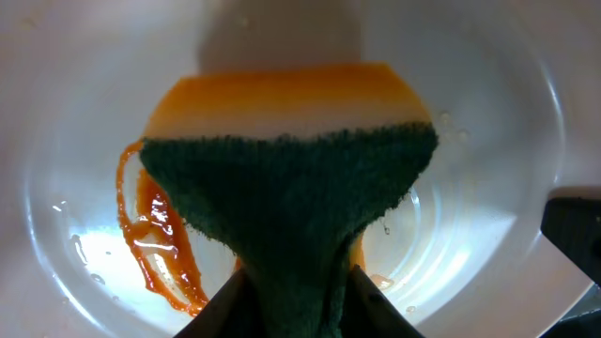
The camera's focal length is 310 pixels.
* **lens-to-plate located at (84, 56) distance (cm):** 7.2
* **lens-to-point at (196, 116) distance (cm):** 7.1
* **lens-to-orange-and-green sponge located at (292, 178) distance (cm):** 6.6
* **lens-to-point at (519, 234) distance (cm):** 11.3
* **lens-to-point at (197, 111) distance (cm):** 7.2
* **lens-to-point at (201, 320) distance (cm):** 6.1
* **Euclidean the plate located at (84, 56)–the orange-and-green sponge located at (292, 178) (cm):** 5.8
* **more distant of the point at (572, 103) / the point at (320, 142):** point at (572, 103)
